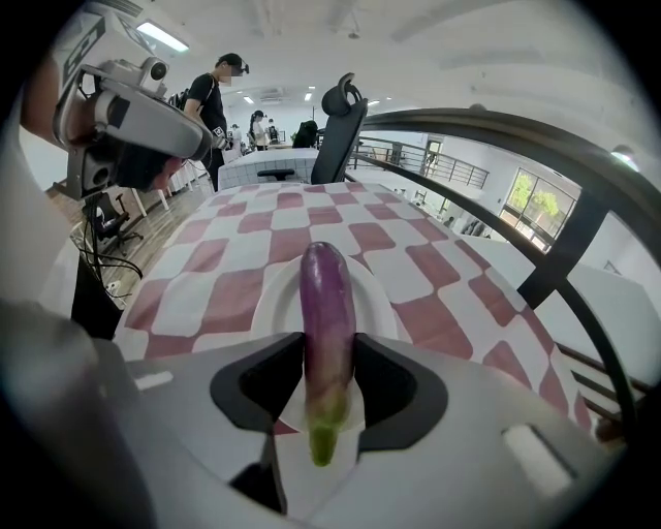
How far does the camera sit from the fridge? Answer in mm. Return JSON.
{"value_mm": null}
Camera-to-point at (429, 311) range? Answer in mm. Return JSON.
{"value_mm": 156}
